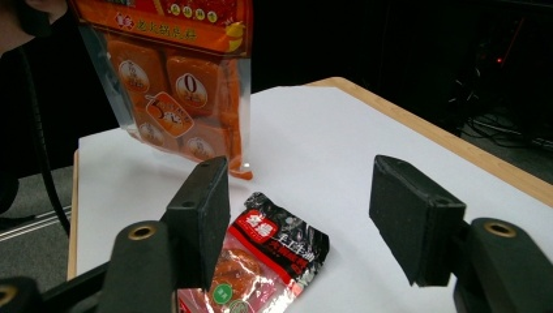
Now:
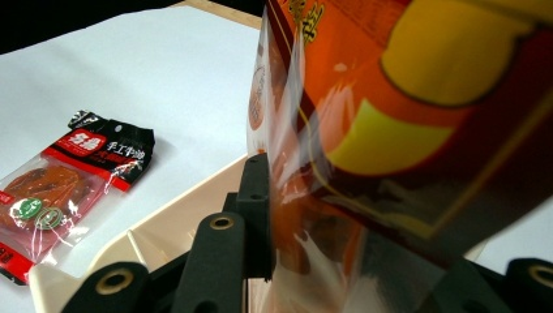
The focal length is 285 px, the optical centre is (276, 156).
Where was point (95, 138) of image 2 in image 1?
[268, 225]
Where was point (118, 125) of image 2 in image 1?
[289, 217]
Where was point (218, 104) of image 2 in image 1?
hidden
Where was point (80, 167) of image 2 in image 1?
[257, 256]
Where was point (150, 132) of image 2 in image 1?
[326, 238]
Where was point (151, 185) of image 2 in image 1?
[320, 296]
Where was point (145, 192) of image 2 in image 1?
[314, 302]
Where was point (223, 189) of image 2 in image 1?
out of view
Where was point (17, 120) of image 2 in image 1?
hidden
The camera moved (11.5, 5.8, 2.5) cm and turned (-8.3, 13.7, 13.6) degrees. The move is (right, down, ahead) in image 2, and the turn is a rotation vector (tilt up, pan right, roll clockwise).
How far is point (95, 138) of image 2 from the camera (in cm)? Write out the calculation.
Same point in image 1: (268, 225)
Lens distortion: small
Corrected for the turn = (268, 225) rotated by (8.3, -13.7, -13.6) degrees = (212, 192)
Disparity in x = 212 - 95 = 117 px
Pixels from centre = 212 - 276 = -64 px
Depth = (focal length * move right - pixels from centre * move ahead) / disparity = (285 * 11.5 - (-64) * 2.5) / 117 = (3277.5 - (-160)) / 117 = 3437.5 / 117 = 29.4 cm
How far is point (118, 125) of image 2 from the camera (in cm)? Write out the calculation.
Same point in image 1: (289, 217)
Lens distortion: small
Corrected for the turn = (289, 217) rotated by (8.3, -13.7, -13.6) degrees = (230, 179)
Disparity in x = 230 - 118 = 112 px
Pixels from centre = 230 - 276 = -46 px
Depth = (focal length * move right - pixels from centre * move ahead) / disparity = (285 * 11.5 - (-46) * 2.5) / 112 = (3277.5 - (-115)) / 112 = 3392.5 / 112 = 30.3 cm
